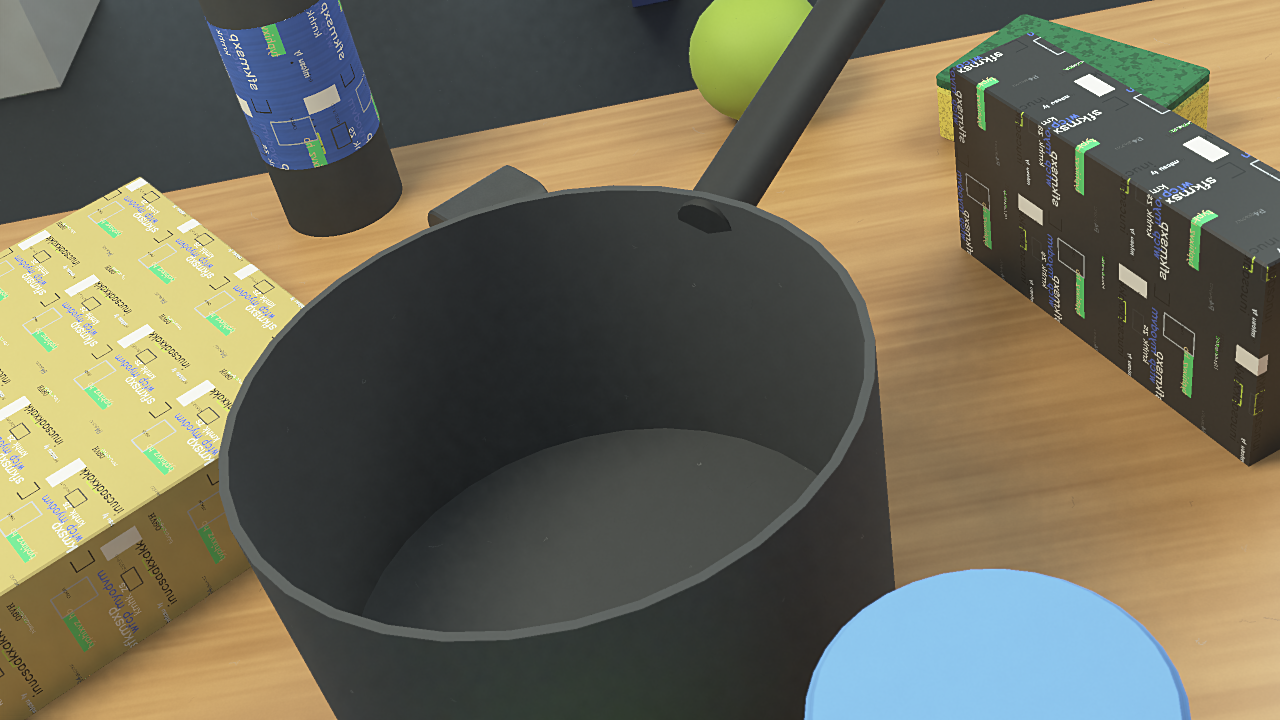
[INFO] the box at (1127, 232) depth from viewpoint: 0.544 metres
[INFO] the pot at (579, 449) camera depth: 0.605 metres
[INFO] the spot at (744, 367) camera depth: 0.565 metres
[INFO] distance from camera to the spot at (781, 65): 0.557 metres
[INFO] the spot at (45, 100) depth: 2.872 metres
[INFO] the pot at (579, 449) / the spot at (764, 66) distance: 0.224 metres
